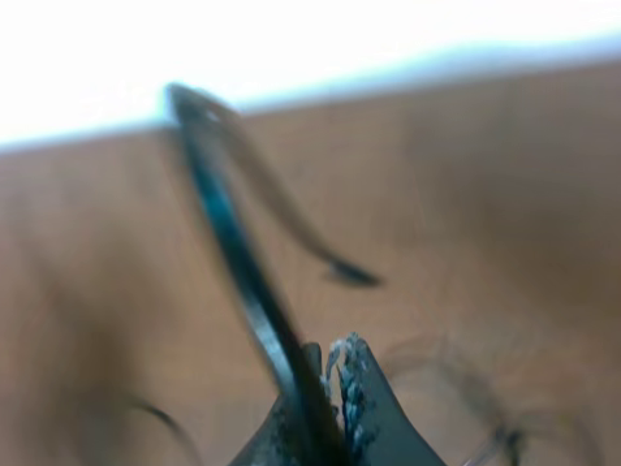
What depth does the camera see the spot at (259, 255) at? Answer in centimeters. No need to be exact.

42 centimeters.

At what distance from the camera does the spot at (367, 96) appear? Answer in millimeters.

459 millimeters.

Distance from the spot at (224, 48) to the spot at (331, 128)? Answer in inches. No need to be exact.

6 inches

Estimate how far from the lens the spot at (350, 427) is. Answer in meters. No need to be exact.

0.06 meters.

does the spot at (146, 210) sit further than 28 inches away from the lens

no

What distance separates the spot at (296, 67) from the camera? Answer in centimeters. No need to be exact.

It's about 49 centimeters away.

